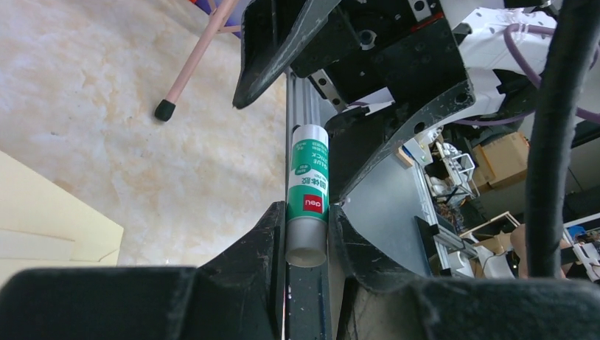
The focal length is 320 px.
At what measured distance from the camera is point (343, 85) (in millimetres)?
245

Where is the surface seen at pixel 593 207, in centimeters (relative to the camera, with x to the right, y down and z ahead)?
(364.9, 46.7, 384.1)

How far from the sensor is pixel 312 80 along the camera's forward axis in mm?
239

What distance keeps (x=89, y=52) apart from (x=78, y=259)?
25.1 centimetres

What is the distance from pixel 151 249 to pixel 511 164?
15.026 ft

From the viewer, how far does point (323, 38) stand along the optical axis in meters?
0.204

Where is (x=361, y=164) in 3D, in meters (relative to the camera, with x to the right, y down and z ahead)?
(0.039, -0.004, 0.201)

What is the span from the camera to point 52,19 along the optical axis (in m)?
0.371

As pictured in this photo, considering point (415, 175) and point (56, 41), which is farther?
point (415, 175)

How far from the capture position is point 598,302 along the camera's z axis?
0.031 metres

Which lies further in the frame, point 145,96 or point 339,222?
point 145,96

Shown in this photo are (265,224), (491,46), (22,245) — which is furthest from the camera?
(491,46)

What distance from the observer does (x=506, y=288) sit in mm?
32

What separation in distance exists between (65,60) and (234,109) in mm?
231

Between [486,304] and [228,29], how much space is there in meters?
0.651

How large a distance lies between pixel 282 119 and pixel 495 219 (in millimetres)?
3779

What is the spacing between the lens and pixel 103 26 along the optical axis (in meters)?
0.418

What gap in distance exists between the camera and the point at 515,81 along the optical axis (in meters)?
0.427

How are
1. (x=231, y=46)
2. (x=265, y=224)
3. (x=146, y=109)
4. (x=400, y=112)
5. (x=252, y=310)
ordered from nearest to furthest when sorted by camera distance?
(x=252, y=310) < (x=265, y=224) < (x=400, y=112) < (x=146, y=109) < (x=231, y=46)

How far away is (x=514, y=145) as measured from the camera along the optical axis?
3.978 meters

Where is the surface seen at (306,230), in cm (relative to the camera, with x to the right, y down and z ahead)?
(0.3, 2.4, 12.8)

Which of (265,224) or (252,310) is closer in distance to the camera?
(252,310)

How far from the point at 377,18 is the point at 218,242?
0.301 metres
